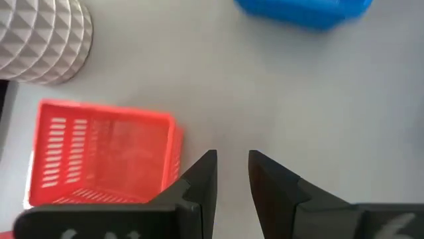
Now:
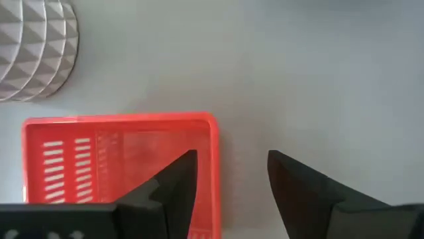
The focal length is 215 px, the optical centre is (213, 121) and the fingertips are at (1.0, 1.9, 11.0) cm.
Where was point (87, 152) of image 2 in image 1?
[83, 134]
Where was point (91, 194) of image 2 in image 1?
[80, 169]
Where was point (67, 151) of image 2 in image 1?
[68, 131]
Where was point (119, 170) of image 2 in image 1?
[103, 152]
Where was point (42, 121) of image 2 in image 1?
[54, 103]
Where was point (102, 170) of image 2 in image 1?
[92, 148]
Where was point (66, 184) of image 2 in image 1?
[63, 158]
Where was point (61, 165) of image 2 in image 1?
[62, 143]
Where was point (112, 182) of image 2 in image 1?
[97, 161]
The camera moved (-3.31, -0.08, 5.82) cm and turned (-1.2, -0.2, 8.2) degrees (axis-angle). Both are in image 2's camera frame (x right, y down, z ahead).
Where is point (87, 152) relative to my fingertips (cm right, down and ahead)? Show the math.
Match in image 1: (83, 134)
Lens distortion: small
With the camera's turn undone = (83, 134) rotated by (1.2, 0.2, -8.2) degrees = (87, 148)
Shift in y = 148 - 152 = -4 px, too small to triangulate
Depth: about 18.9 cm
Right of the camera = (x - centre x) * depth / focal length = (87 - 213) * 18.9 / 215 = -11.1 cm
Down from the camera = (y - centre y) * depth / focal length = (152 - 121) * 18.9 / 215 = 2.7 cm
From the fingertips = (right, down, depth) - fingertips = (-11.1, 2.7, 18.9) - (1.0, 1.9, 11.0) = (-12.1, 0.8, 7.9) cm
Between the fingers? no
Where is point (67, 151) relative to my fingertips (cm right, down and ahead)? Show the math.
Match in image 1: (68, 131)
Lens distortion: small
With the camera's turn undone = (68, 131) rotated by (1.2, 0.2, -8.2) degrees = (72, 147)
Shift in x = 72 - 67 = 5 px, too small to triangulate
Depth: about 17.1 cm
Right of the camera: about -11.8 cm
Down from the camera: about 2.4 cm
From the fingertips = (right, down, depth) - fingertips = (-11.8, 2.4, 17.1) - (1.0, 1.9, 11.0) = (-12.8, 0.5, 6.1) cm
Between the fingers? no
